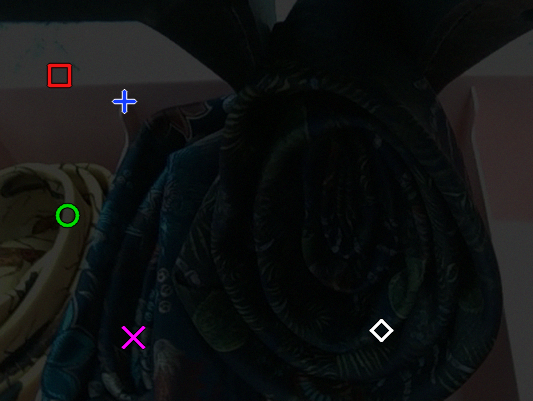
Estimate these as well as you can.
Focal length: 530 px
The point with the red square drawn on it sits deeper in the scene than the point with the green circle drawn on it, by 0.163 m.
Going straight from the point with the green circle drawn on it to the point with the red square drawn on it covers 0.194 m.
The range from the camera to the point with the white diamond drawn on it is 0.109 m.
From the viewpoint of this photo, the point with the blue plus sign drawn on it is 0.193 m away.
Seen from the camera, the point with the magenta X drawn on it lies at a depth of 0.146 m.
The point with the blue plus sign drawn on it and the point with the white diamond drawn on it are 0.129 m apart.
